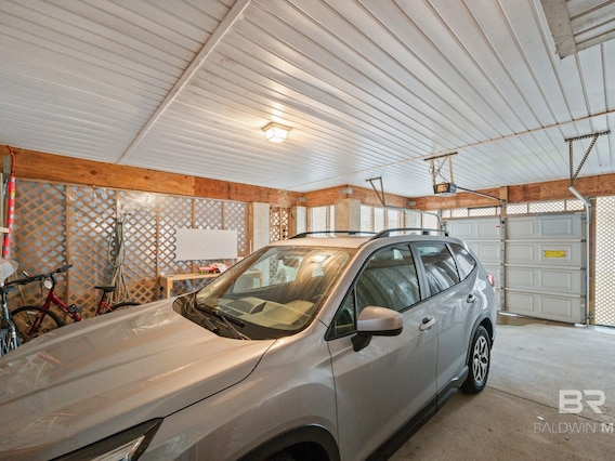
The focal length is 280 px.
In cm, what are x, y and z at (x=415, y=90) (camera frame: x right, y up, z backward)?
(90, 116, -224)

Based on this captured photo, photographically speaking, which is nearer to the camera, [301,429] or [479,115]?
[301,429]

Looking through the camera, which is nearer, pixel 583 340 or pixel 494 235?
pixel 583 340

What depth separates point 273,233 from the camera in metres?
6.72

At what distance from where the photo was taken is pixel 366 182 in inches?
228

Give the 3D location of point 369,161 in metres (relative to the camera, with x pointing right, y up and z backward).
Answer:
(0.98, 1.07, -4.25)

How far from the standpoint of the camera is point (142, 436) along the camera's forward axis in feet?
2.67

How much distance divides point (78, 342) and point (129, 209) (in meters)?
4.10

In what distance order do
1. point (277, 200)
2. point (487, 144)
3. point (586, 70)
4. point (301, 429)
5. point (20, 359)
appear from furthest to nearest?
point (277, 200) > point (487, 144) > point (586, 70) > point (20, 359) > point (301, 429)

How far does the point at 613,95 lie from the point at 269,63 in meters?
2.89

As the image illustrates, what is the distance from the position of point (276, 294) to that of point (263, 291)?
0.18 m

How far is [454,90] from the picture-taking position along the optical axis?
2.23m

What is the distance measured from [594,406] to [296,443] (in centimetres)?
286

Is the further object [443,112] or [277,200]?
[277,200]

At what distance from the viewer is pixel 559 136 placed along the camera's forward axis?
124 inches

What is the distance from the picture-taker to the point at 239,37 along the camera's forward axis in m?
1.71

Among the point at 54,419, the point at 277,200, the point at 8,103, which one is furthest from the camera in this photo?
the point at 277,200

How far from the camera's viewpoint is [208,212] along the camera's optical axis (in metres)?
5.71

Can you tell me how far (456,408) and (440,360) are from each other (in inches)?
30.1

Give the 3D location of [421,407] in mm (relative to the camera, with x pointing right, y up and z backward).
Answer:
(709, -1090, -1675)

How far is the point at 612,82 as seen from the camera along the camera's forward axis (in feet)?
6.74

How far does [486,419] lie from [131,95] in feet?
12.8

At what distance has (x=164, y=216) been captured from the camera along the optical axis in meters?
5.19
